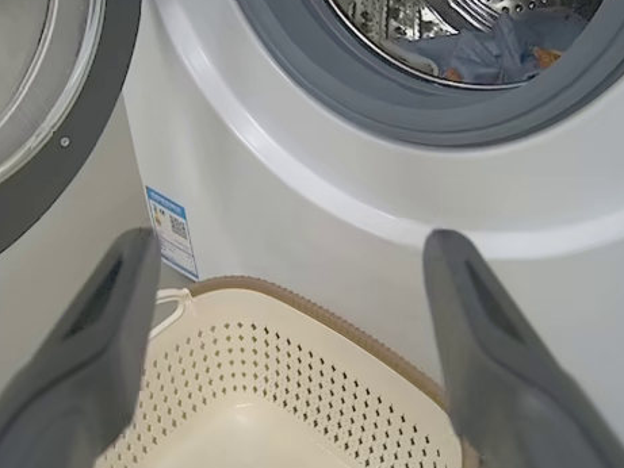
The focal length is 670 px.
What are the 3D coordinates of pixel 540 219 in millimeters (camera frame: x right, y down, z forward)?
(141, -10, 428)

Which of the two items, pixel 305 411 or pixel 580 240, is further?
pixel 305 411

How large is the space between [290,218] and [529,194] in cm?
20.7

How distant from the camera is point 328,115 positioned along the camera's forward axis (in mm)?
497

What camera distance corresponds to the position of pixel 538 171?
16.20 inches

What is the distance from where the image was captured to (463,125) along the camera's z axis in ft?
1.388

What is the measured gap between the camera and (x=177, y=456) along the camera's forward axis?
23.53 inches

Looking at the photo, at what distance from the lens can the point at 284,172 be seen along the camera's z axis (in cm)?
54.0

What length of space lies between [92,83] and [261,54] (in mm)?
133

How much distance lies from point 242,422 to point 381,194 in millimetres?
258

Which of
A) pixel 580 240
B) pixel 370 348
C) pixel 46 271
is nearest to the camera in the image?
pixel 580 240

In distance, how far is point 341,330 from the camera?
1.774ft

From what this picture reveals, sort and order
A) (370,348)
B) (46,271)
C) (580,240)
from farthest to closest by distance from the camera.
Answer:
(46,271), (370,348), (580,240)

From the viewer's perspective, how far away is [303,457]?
1.953ft

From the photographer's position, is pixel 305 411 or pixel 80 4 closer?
pixel 80 4

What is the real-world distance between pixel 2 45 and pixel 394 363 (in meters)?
0.361

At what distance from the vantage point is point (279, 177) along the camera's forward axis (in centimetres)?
53.9

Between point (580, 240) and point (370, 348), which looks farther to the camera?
point (370, 348)

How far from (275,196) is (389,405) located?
18.4cm

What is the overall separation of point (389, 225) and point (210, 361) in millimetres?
219

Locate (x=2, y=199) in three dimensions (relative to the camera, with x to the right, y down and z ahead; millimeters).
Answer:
(-230, -25, 480)

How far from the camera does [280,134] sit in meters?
0.538

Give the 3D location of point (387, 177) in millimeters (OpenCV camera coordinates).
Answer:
(55, -42, 493)
